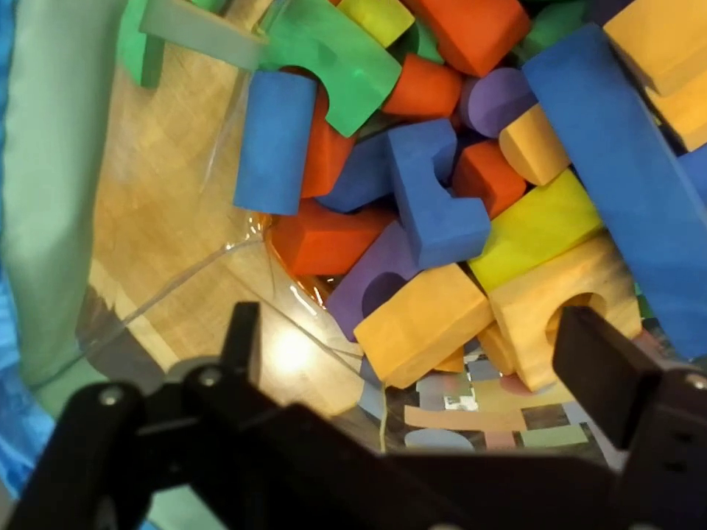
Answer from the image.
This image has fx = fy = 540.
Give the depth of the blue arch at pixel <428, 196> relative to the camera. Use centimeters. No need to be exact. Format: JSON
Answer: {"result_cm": 30}
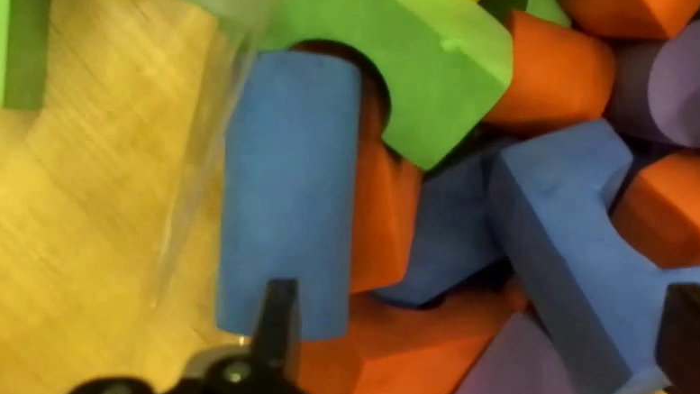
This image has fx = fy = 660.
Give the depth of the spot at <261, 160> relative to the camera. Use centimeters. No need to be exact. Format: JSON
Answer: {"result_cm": 18}
